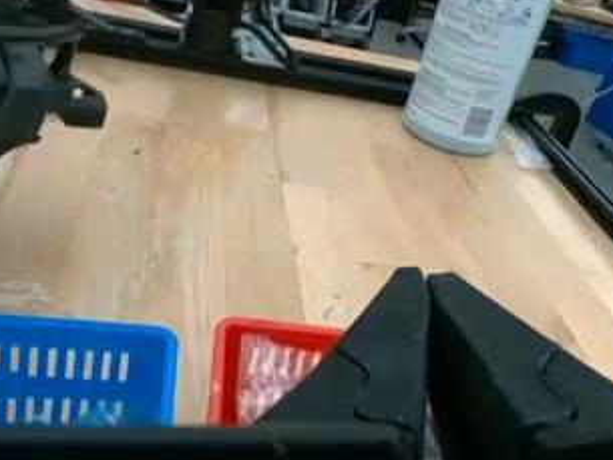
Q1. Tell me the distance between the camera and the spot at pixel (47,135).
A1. Looks like 50.6 centimeters.

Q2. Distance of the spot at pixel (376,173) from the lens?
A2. Depth: 57.2 centimeters.

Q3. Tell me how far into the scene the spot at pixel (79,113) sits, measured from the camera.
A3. I'd estimate 40.6 centimeters.

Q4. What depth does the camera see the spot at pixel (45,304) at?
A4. It's roughly 35.9 centimeters from the lens.

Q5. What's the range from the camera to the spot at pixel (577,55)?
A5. It's about 339.4 centimeters away.

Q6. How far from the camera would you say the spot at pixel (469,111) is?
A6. Somewhere near 62.1 centimeters.

